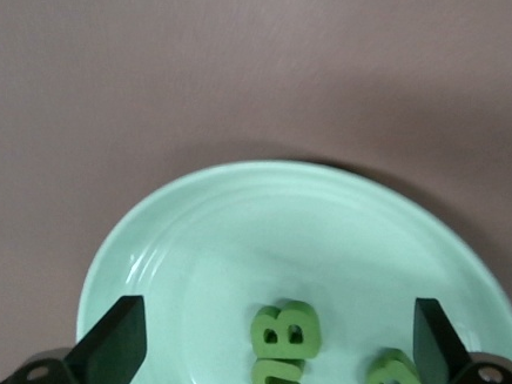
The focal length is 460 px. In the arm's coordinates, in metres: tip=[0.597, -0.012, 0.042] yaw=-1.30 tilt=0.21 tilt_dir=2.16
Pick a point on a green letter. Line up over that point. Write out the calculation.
Green letter: pixel (284, 334)
Where the gripper would land: (304, 272)
Gap right in the picture ≈ -0.008 m
Gap up in the picture ≈ -0.027 m
Picture right, in the arm's axes = (cos(yaw), sin(yaw)) = (cos(-1.30), sin(-1.30)) = (0.267, -0.964)
Picture up, in the arm's axes = (-sin(yaw), cos(yaw)) = (0.964, 0.267)
Move = gap right × picture right + gap up × picture up = -0.008 × (0.267, -0.964) + (-0.027) × (0.964, 0.267) = (-0.028, 0.001) m
New position = tip + move = (0.597, -0.012) + (-0.028, 0.001) = (0.569, -0.011) m
Distance to move = √((-0.028)² + 0.001²) = 0.028 m
Lined up before the move (within 0.02 m)? 0.028 ≥ 0.02, so no
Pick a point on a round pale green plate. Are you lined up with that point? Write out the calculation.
Round pale green plate: pixel (237, 238)
Where the gripper would land: (304, 272)
Gap right in the picture ≈ -0.031 m
Gap up in the picture ≈ 0.015 m
Picture right, in the arm's axes = (cos(yaw), sin(yaw)) = (cos(-1.30), sin(-1.30)) = (0.267, -0.964)
Picture up, in the arm's axes = (-sin(yaw), cos(yaw)) = (0.964, 0.267)
Move = gap right × picture right + gap up × picture up = -0.031 × (0.267, -0.964) + 0.015 × (0.964, 0.267) = (0.006, 0.034) m
New position = tip + move = (0.597, -0.012) + (0.006, 0.034) = (0.603, 0.022) m
Distance to move = √(0.006² + 0.034²) = 0.035 m
Lined up (within 0.02 m)? 0.035 ≥ 0.02, so no
